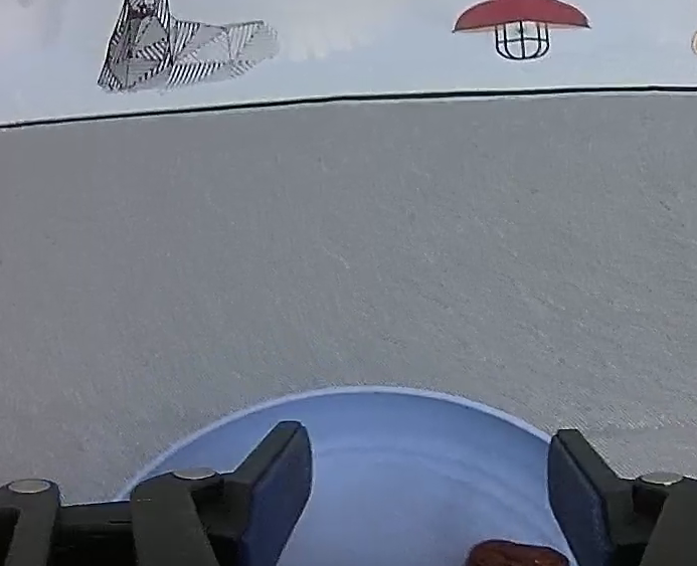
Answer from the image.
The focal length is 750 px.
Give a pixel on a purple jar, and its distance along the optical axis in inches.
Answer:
no purple jar in view
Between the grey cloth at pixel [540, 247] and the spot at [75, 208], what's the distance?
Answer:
about 9.7 in
